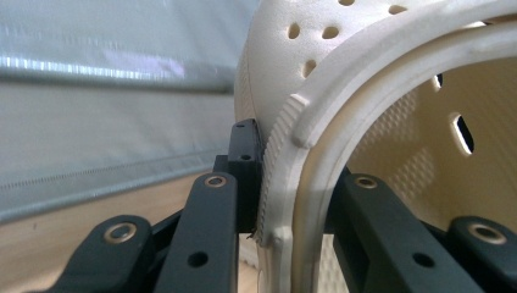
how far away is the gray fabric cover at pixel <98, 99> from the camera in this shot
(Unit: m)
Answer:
0.311 m
